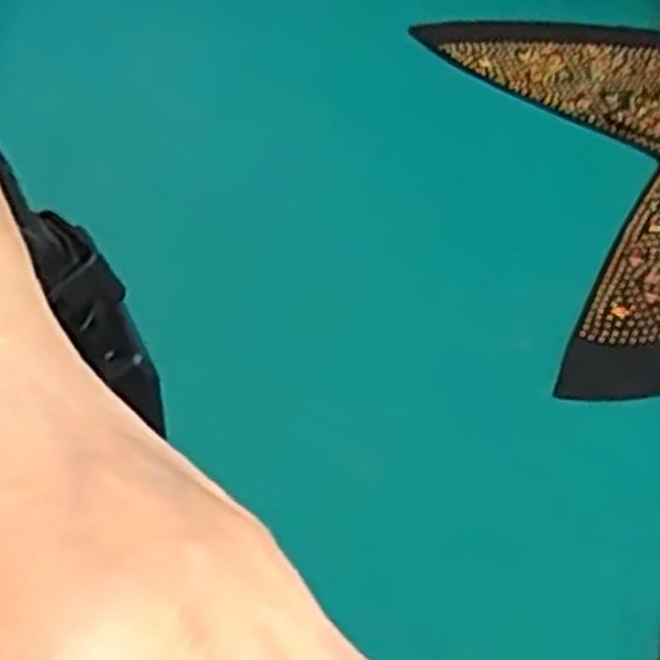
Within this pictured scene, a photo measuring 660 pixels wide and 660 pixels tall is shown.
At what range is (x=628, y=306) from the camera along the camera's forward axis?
33.3 centimetres

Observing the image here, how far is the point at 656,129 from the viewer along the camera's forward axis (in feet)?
1.305

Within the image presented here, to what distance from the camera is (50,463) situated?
139mm

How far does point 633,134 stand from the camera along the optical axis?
40.1 cm

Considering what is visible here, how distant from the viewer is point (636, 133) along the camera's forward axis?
0.400 m

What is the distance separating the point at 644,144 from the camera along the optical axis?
1.299ft

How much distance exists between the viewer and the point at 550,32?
1.478 ft

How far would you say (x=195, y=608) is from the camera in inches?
4.96

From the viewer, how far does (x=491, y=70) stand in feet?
1.405
